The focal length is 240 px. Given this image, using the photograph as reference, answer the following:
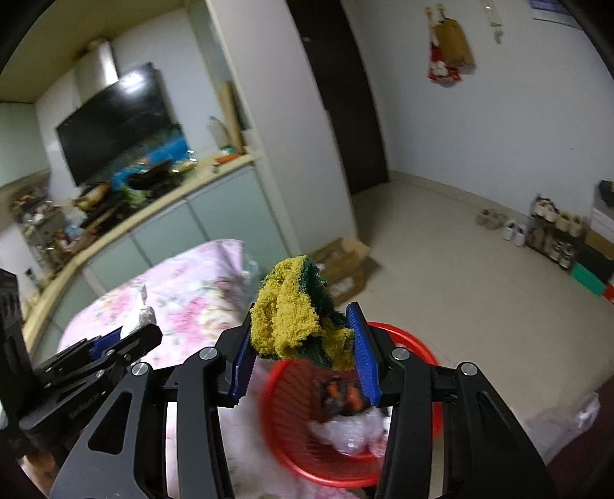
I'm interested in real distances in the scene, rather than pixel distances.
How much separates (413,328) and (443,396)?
1013mm

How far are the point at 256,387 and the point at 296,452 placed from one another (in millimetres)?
101

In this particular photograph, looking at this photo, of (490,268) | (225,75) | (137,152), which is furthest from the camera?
(137,152)

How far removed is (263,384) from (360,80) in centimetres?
229.3

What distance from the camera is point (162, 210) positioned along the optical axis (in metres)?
1.018

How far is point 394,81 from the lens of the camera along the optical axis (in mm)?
1503

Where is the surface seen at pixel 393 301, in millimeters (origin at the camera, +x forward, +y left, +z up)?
(1092, -439, -242)

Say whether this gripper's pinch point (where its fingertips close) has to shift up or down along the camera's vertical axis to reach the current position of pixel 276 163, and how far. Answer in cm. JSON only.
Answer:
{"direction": "up", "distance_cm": 39.8}

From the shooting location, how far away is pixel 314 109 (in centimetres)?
86.3

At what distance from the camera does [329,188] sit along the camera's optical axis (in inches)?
41.46

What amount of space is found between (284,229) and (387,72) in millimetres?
1644

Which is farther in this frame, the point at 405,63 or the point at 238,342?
the point at 405,63

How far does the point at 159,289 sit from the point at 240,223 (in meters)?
0.796

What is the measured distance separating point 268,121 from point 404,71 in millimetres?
1420

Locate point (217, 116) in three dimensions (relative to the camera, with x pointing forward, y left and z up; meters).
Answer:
(1.375, 0.612, 0.953)

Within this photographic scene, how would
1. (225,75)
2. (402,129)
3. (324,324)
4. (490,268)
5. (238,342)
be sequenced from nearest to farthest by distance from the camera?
(238,342) < (324,324) < (225,75) < (490,268) < (402,129)

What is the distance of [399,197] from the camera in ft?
6.286

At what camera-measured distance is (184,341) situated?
0.314m

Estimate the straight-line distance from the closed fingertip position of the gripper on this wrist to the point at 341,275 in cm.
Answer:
97.7

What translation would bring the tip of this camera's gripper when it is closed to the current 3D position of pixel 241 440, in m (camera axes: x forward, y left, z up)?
(0.054, 0.067, -0.161)

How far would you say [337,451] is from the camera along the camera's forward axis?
10.39 inches

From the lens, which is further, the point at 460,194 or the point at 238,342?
the point at 460,194

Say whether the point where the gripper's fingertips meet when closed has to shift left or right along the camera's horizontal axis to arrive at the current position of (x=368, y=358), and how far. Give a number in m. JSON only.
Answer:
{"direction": "right", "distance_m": 0.022}

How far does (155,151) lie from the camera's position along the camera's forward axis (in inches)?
50.58

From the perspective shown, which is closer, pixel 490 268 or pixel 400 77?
pixel 490 268

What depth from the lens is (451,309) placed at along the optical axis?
3.041ft

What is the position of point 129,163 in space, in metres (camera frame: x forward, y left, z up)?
(1.227, 1.229, 0.623)
